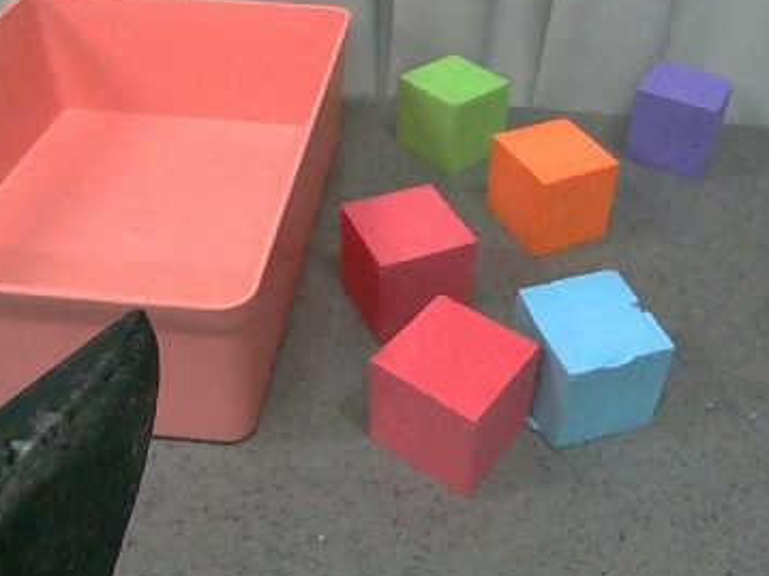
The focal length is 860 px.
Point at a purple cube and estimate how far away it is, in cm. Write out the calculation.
Location: (680, 101)
Edge pixels: (661, 168), (690, 70)
Size in pixels = sqrt((690 - 661)^2 + (168 - 70)^2) = 102 px
True size ≈ 7.9 cm
Distance from the camera = focal length * true size / size in pixels = 860 * 7.9 / 102 = 66.6 cm
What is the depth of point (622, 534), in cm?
39.4
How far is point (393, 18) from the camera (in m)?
0.69
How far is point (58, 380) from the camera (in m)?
0.08
